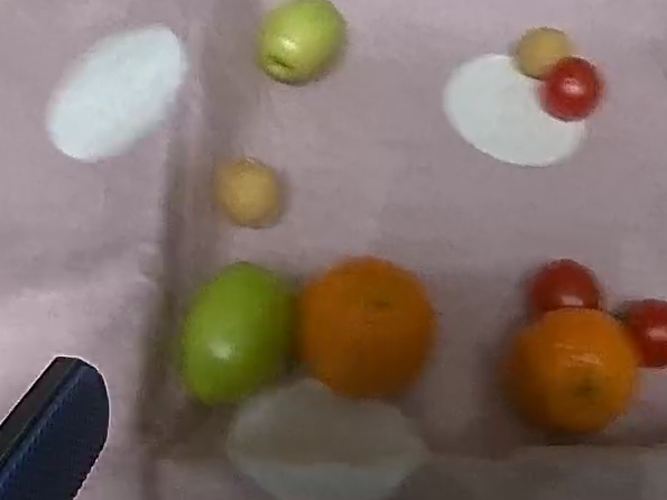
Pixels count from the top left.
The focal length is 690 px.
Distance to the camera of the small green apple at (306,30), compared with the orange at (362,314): farther.
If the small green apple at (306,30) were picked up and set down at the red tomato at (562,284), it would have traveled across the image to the right.
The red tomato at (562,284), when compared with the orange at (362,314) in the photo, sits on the right.
